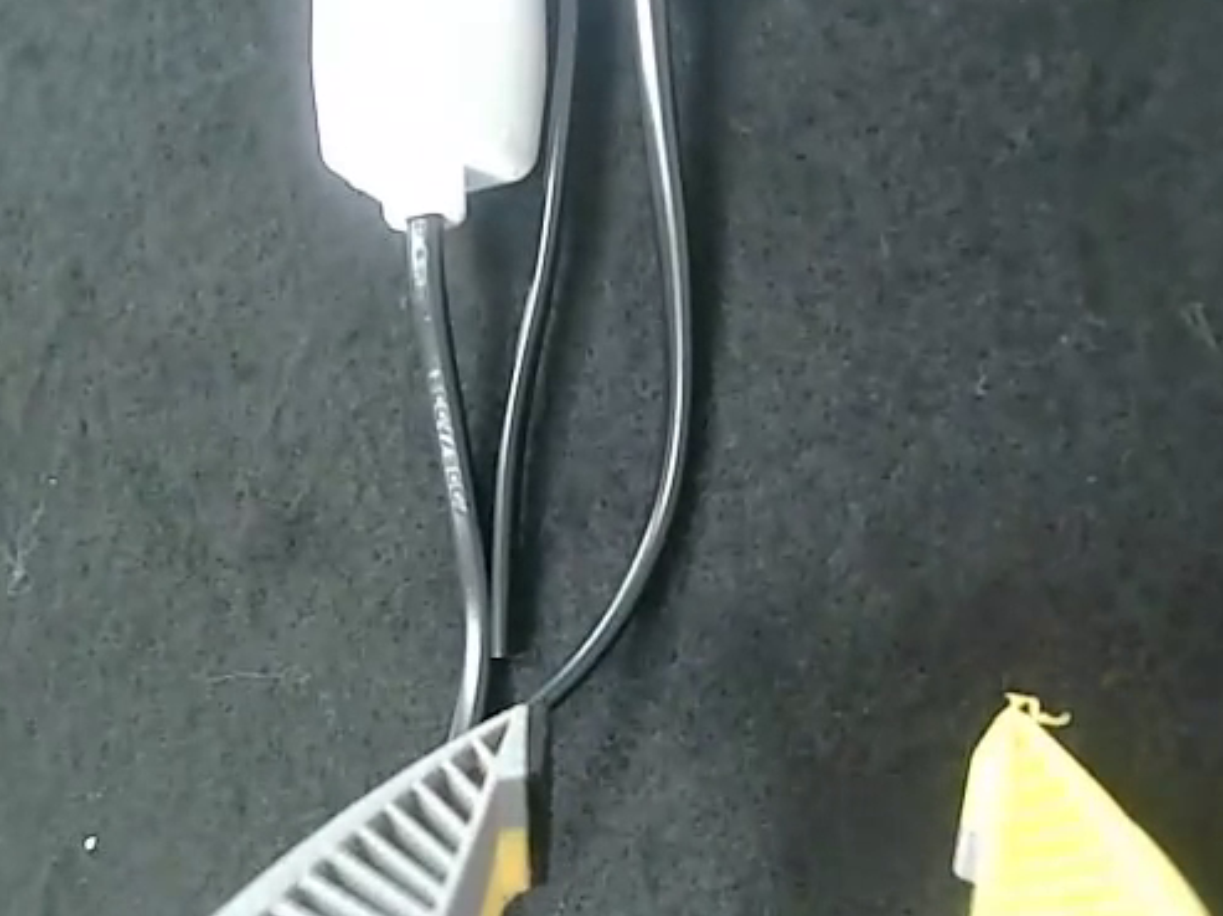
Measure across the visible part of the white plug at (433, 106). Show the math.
True size ≈ 3.2 cm
Edges: (316, 106), (542, 106)
Size in the image = 542 − 316 = 226 px
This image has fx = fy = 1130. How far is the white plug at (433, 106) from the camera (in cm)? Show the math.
Depth = focal length × true size / size in the image = 1130 × 3.2 / 226 = 16.0 cm
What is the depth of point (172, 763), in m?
0.183
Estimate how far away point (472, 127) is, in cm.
15.3
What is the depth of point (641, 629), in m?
0.151
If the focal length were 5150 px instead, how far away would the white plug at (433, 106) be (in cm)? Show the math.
Depth = focal length × true size / size in the image = 5150 × 3.2 / 226 = 72.9 cm
